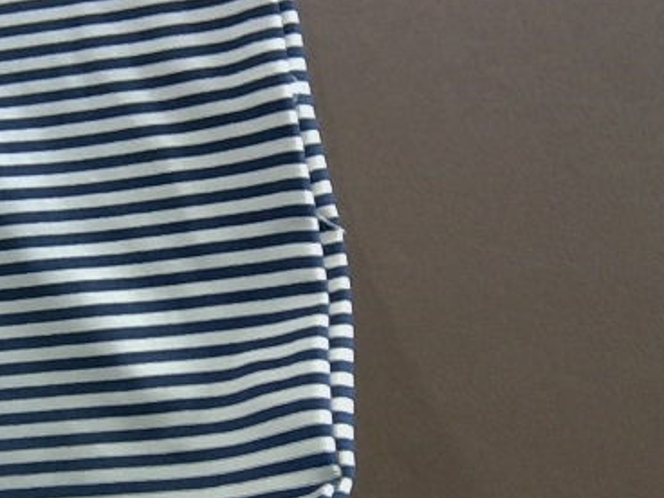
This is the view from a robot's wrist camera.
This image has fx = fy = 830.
Input: How far is the spot at pixel x=590, y=322 from me, looking through this camera in cm? No need to be exact. Leave out the unit.
Output: 20
Input: Compute the depth of the spot at pixel x=123, y=46 in camera coordinates. (Unit: cm) No need to be exact. Leave out the unit.
Output: 22
Input: depth from camera for the spot at pixel x=275, y=493
(Unit: cm) No need to be exact. Leave out the unit.
Output: 19
